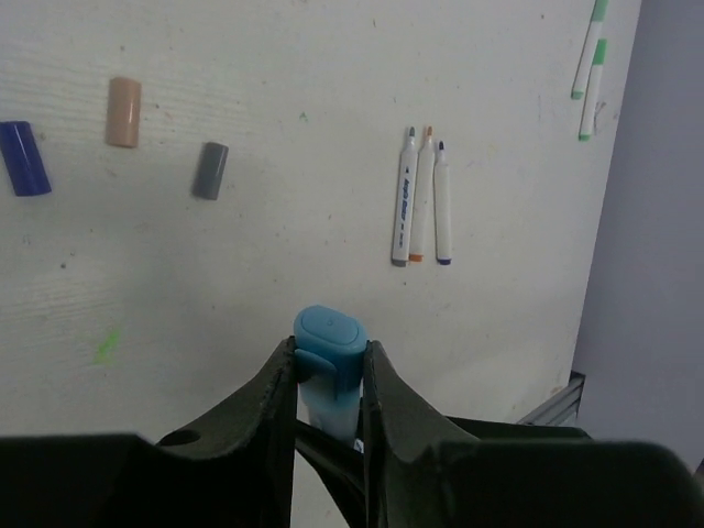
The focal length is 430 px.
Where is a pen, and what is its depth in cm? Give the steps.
Location: (426, 158)
Endpoints: (416, 261), (430, 127)
Size in the image = √((430 - 416)² + (261 - 127)²) = 135 px
Real size ≈ 11.2 cm
Depth = focal length · real size / size in the image = 430 · 11.2 / 135 = 35.7 cm
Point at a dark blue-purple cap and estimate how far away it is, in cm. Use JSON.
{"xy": [18, 145], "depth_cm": 17.6}
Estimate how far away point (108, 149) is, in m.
0.204
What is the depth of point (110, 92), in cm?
19.8
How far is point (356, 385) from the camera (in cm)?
14.7
